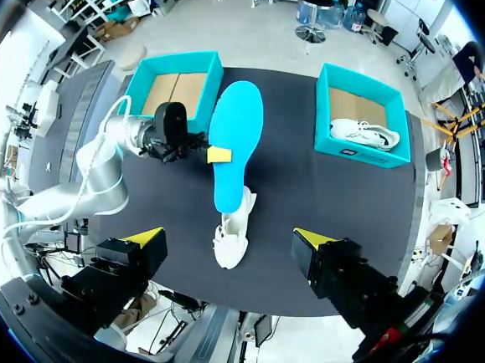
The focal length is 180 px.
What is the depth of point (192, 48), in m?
1.75
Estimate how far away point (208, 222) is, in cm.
59.9
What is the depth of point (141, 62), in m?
0.62
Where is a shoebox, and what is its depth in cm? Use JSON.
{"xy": [348, 94], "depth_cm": 57.2}
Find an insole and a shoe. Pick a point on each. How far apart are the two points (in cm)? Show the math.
Insole: at (236, 124), depth ≈ 27.2 cm
Shoe: at (230, 242), depth ≈ 47.9 cm
Difference across the image ≈ 28.5 cm
Depth difference = 47.9 − 27.2 = 20.7 cm
Straight-line distance = √(difference across the image² + depth difference²) = √(28.5² + 20.7²) = 35.2 cm
